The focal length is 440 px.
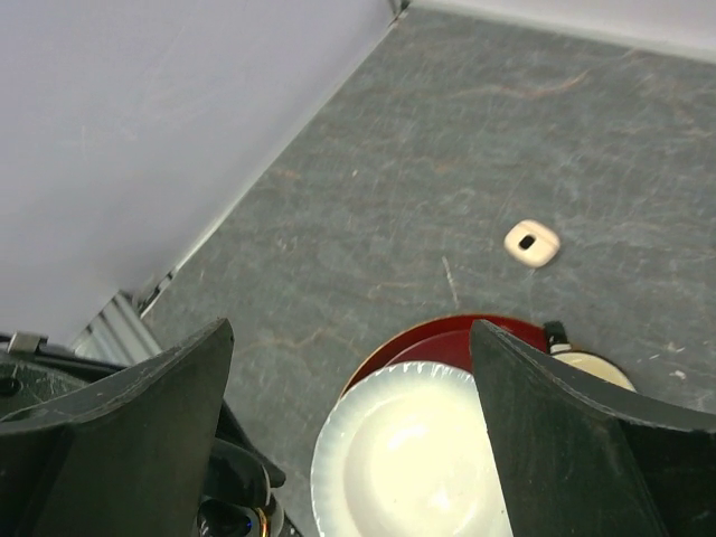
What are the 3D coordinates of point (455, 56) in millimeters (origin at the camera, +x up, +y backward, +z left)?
(327, -668, -154)

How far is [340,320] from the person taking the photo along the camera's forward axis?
54.1 cm

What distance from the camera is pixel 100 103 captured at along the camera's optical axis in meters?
0.570

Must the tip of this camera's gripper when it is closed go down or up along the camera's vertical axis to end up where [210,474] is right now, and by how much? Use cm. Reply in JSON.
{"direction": "down", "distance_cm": 5.4}

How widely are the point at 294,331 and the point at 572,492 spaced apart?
1.627ft

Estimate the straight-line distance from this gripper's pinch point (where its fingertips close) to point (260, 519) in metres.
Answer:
0.078

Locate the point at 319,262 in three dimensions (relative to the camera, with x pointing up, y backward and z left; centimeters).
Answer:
(0.9, -59.4, 4.9)

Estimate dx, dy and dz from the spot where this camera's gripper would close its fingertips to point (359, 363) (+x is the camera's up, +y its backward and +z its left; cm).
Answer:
(-8.8, -35.8, -0.6)

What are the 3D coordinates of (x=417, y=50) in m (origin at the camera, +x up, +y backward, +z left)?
(0.355, -0.707, -0.101)

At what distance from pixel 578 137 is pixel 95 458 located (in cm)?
58.6

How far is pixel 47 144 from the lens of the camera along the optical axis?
553 millimetres

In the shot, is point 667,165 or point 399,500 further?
point 667,165

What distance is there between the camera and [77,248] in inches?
25.31

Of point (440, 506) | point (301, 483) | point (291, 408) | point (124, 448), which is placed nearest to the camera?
point (124, 448)

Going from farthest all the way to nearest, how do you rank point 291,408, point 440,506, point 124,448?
1. point 291,408
2. point 440,506
3. point 124,448

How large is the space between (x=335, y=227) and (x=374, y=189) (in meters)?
0.077

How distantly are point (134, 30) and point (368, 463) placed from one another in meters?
0.596

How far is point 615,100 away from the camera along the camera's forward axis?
0.530 m

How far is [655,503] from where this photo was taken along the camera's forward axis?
0.061 m

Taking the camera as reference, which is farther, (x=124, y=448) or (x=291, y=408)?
(x=291, y=408)

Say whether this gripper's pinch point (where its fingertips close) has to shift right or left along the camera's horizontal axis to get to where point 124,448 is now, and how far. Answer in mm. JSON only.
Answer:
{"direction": "left", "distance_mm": 40}

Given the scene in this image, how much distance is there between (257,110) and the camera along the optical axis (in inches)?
28.91

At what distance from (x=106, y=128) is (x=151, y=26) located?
147 millimetres

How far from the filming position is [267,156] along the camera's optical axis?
766mm

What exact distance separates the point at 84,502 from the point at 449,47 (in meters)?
0.750

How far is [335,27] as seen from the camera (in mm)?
757
